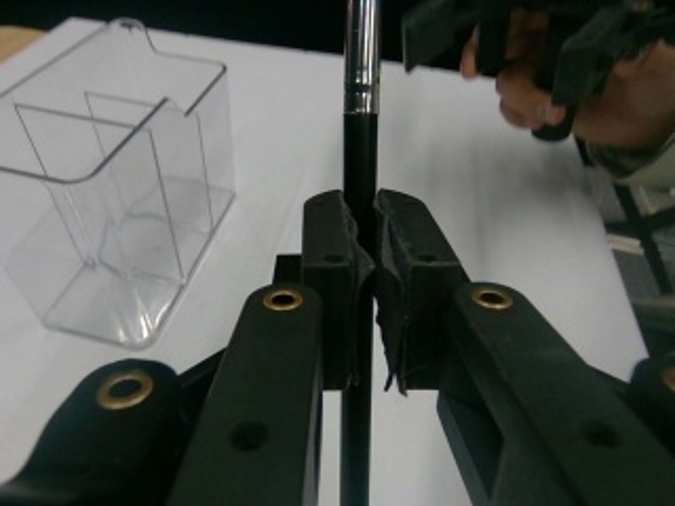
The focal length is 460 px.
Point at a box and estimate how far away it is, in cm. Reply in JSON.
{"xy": [93, 180], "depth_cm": 15.0}
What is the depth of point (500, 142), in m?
0.378
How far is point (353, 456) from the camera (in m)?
0.105
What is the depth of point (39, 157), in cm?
19.9
